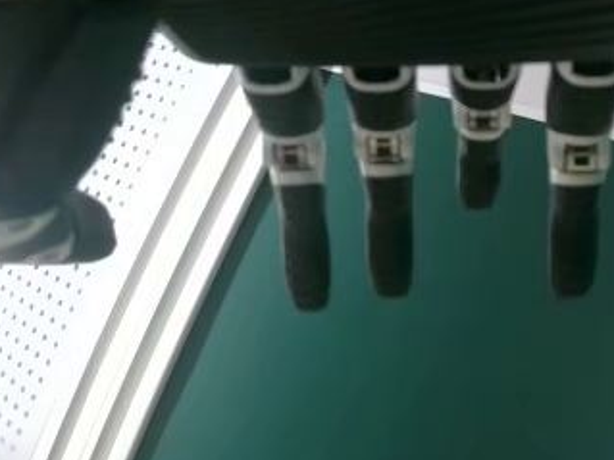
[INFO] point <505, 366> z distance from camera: 24.0 in
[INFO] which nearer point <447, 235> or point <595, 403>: point <595, 403>
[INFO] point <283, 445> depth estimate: 26.8 in
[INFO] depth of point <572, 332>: 23.2 in
